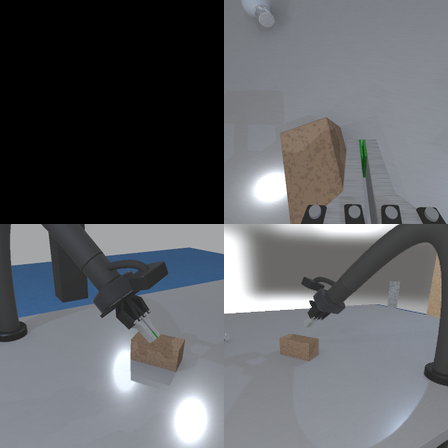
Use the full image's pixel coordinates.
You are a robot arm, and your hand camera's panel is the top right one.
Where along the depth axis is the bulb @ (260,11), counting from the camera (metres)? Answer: 0.263 metres
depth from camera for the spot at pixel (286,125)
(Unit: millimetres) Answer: 226 millimetres
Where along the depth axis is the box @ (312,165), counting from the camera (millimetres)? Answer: 143 millimetres
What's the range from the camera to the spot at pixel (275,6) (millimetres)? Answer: 316 millimetres
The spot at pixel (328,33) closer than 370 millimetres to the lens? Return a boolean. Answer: True
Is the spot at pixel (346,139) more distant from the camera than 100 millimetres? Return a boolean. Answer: True
